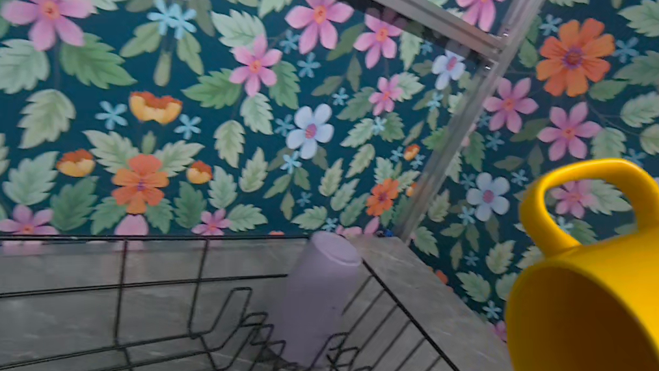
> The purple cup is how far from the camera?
approximately 469 mm
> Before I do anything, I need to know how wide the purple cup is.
approximately 73 mm
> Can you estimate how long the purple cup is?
approximately 145 mm
